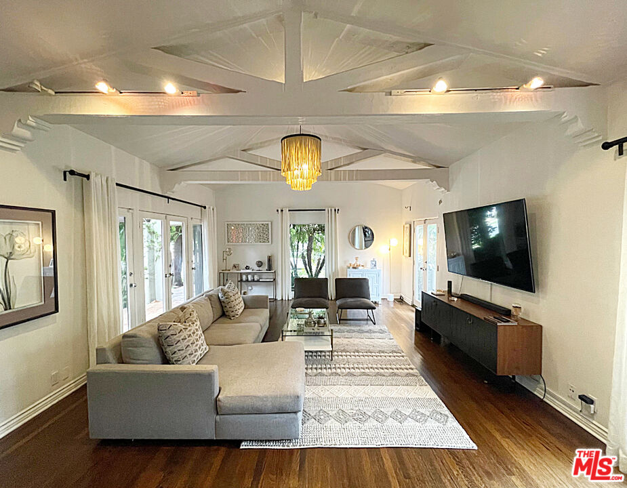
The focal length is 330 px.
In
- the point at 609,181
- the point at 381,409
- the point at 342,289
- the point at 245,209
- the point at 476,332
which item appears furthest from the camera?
the point at 245,209

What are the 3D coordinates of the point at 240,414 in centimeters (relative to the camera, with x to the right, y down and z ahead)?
(-53, 124, 240)

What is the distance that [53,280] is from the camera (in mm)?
3059

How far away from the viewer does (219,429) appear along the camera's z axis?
2.41 m

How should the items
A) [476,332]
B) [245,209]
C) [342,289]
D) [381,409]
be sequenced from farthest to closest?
[245,209]
[342,289]
[476,332]
[381,409]

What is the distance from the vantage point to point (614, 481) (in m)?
2.09

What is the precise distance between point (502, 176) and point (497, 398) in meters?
2.34

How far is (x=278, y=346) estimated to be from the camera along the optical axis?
3.30m

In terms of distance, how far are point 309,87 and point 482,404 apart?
311 centimetres

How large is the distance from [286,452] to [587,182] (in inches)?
122

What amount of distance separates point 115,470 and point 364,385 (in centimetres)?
220

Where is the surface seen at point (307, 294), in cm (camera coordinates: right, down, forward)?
(-12, 100, 651)

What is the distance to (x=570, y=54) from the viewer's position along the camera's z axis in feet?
6.98

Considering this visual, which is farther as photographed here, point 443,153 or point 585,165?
point 443,153

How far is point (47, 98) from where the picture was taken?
2.57 meters

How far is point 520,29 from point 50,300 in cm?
420

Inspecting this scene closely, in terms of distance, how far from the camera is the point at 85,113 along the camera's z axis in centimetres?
256

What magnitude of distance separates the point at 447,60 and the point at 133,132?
3318mm

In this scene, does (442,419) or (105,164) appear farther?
(105,164)

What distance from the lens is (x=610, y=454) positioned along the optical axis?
7.29 ft

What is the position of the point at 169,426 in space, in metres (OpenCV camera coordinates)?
(-1.06, 1.34, 2.41)

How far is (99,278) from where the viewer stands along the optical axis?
11.5 feet

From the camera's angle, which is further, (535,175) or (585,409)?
(535,175)
